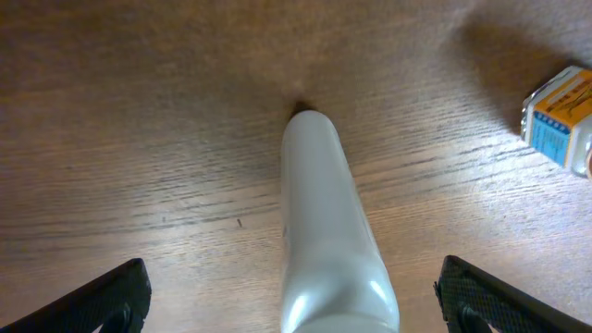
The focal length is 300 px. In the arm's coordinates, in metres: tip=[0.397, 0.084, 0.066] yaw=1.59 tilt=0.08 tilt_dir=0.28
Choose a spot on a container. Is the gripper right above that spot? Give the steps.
Container: pixel (338, 299)
Going straight down, the gripper lands at: (292, 157)
Gap right in the picture ≈ 0.010 m
Gap up in the picture ≈ 0.017 m (measured parallel to the ground, though from here the point appears below the landing spot)
Picture right, in the arm's axes = (cos(yaw), sin(yaw)) = (cos(1.59), sin(1.59)) = (-0.019, 1.000)
Picture up, in the arm's axes = (-sin(yaw), cos(yaw)) = (-1.000, -0.019)
Move = gap right · picture right + gap up · picture up = 0.010 · (-0.019, 1.000) + 0.017 · (-1.000, -0.019) = (-0.017, 0.010) m
Goal = tip + move = (0.397, 0.084) + (-0.017, 0.010) = (0.380, 0.094) m
Distance to move = √((-0.017)² + 0.010²) = 0.01972 m
Lined up (within 0.02 m)? 0.01972 < 0.02, so yes
